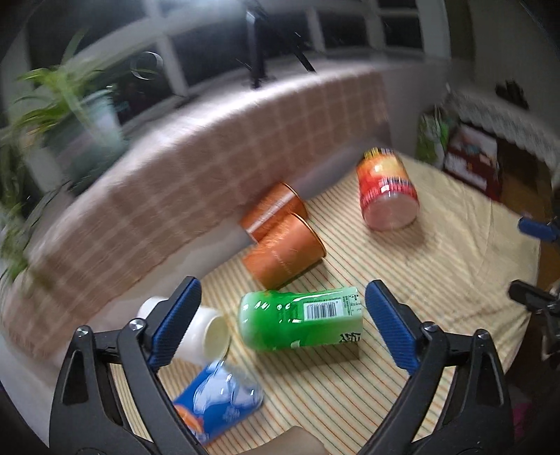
Question: Which of the surface at (261, 362) and the surface at (433, 371) is at the front, depth-wise?
Answer: The surface at (433, 371), I think.

Question: Is a white cup visible? (Y/N)
Answer: Y.

Question: Distance of the surface at (323, 399) relative to the surface at (119, 287)?
Answer: Close to 25.7 cm.

Question: Say the depth of the blue-and-orange cup.
Answer: The blue-and-orange cup sits about 12.7 cm away.

Question: How far is it from the surface at (109, 148) over to the red cup at (386, 190)?
Answer: About 35.9 cm, straight-line.

